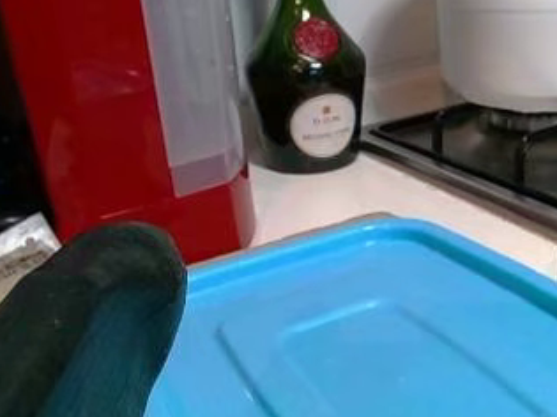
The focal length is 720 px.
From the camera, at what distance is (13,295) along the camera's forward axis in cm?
7.7

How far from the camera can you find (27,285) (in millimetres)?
78

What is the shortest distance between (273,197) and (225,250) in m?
0.111

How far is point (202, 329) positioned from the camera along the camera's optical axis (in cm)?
23.4

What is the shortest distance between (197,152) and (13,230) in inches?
4.42

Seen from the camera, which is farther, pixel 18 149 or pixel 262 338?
pixel 18 149

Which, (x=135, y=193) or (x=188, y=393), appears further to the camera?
(x=135, y=193)

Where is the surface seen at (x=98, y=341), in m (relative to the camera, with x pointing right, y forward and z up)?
(-0.018, 0.073, -0.013)

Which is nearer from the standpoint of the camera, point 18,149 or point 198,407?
point 198,407

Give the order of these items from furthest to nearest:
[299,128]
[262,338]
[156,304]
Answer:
[299,128] → [262,338] → [156,304]

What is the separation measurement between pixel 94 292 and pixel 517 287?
18.9 cm

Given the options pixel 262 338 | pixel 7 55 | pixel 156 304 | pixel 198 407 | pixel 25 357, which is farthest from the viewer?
pixel 7 55

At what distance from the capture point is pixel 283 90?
1.913 feet

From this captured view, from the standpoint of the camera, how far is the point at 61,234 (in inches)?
16.59

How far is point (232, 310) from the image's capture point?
9.64 inches

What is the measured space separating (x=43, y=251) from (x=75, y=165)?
0.051 meters

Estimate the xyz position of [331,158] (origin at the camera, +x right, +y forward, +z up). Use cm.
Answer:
(4.5, 60.6, 4.3)

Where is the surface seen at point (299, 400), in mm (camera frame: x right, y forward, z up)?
(6, 192, -51)

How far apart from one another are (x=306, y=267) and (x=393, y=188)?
30.9 centimetres

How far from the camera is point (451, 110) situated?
2.109 feet

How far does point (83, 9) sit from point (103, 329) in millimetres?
344

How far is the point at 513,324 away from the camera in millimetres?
217

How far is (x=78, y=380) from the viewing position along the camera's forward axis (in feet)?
0.227
